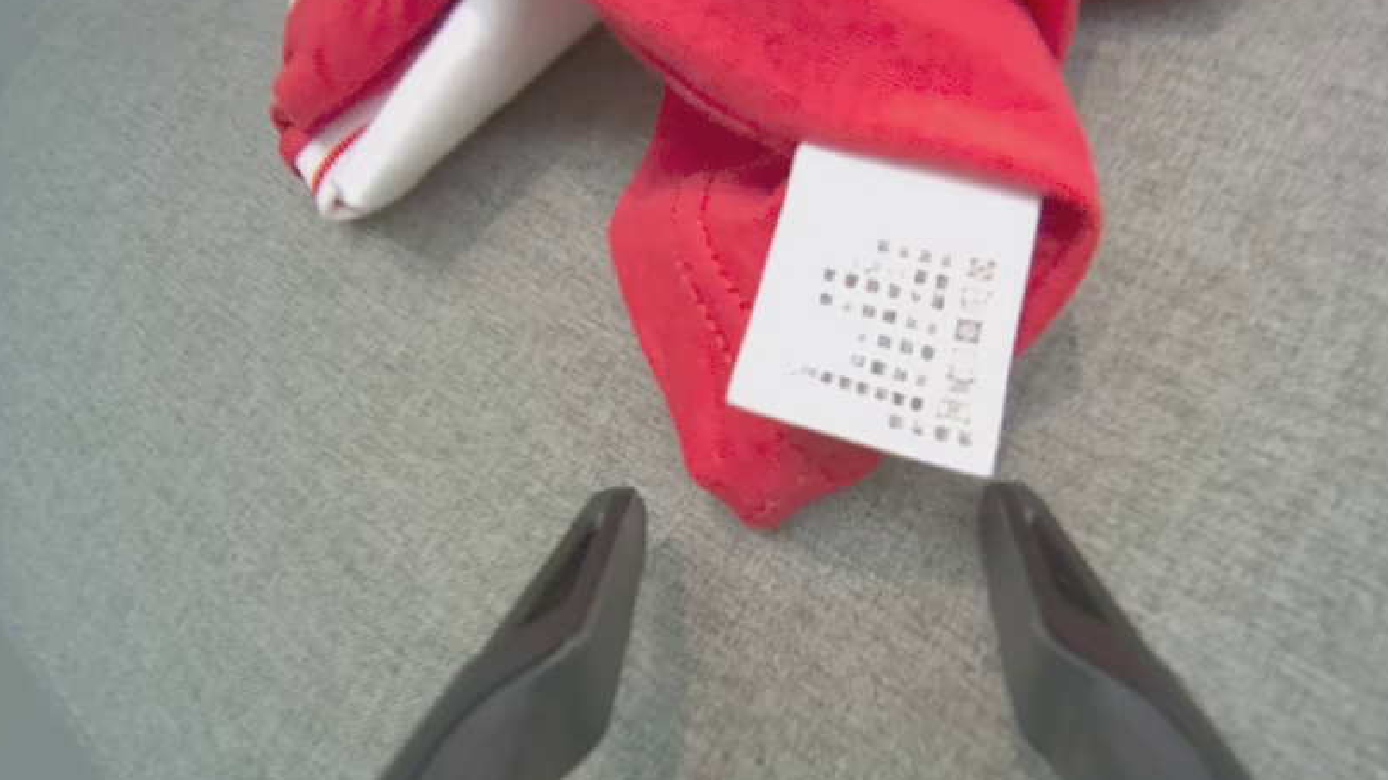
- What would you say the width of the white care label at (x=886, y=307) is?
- About 1.1 in
